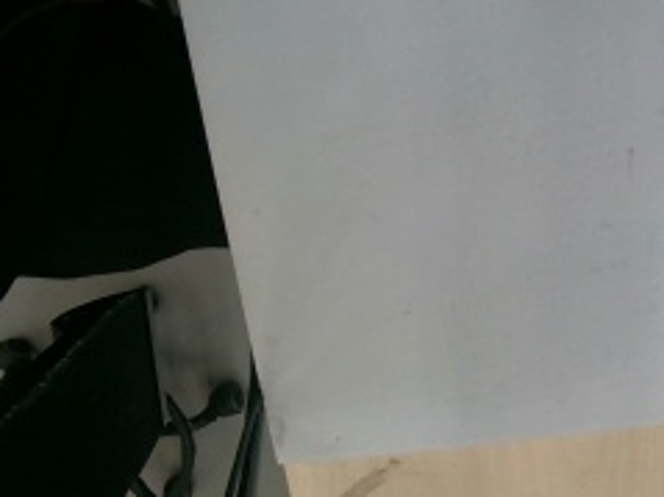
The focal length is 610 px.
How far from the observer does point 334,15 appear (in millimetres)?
322

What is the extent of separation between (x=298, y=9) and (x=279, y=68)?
0.103 feet

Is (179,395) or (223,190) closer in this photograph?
(223,190)

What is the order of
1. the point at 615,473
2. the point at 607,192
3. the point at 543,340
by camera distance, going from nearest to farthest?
the point at 607,192 < the point at 543,340 < the point at 615,473

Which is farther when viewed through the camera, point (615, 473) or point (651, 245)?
point (615, 473)

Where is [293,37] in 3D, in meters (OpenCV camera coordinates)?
(-0.020, -0.112, 0.327)

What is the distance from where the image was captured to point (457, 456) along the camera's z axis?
0.429 metres

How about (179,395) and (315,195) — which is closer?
(315,195)

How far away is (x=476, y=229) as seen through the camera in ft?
1.150

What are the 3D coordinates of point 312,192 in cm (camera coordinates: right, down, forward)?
(-1.0, -3.2, 35.0)

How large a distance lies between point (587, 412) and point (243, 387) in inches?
35.61

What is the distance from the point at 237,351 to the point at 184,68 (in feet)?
2.577

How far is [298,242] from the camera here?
36.0 centimetres

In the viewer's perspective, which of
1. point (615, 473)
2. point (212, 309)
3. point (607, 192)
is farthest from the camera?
point (212, 309)

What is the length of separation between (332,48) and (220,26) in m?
0.059

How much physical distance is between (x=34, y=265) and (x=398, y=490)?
1.113ft

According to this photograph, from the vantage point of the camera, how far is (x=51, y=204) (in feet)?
1.528

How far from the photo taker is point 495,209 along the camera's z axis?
34.6 cm

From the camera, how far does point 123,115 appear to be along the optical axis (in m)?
0.460

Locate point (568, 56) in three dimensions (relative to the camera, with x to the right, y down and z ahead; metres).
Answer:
(0.128, -0.104, 0.321)

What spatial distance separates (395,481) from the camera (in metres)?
0.438

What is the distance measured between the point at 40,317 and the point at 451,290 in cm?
105.8

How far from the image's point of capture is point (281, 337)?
1.246 feet
